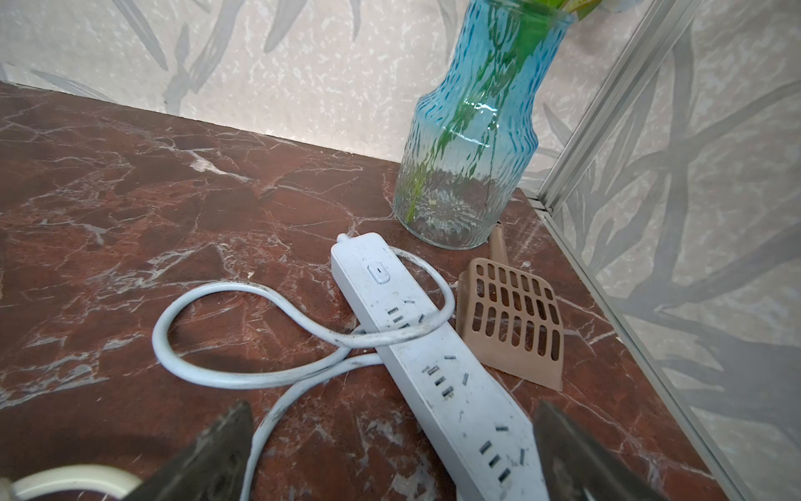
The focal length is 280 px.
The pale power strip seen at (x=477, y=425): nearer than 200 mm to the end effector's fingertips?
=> yes
